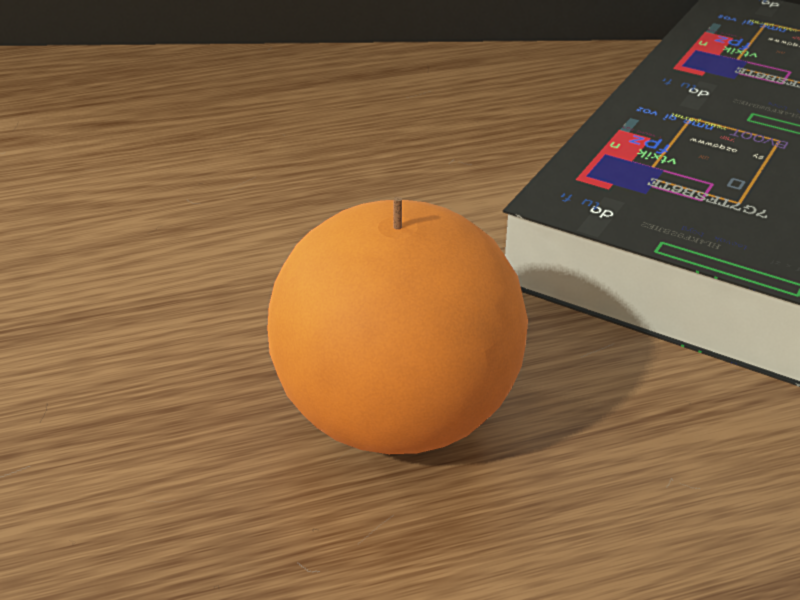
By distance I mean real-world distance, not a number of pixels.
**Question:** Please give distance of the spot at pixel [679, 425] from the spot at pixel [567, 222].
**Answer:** 3.4 in

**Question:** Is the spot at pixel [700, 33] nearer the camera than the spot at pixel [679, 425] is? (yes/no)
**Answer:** no

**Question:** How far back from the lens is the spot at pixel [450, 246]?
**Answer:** 13.4 in

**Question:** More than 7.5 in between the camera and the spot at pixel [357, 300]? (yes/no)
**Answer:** yes

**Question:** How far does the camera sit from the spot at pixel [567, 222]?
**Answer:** 16.6 in

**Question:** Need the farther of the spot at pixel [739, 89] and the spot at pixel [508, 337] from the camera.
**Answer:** the spot at pixel [739, 89]

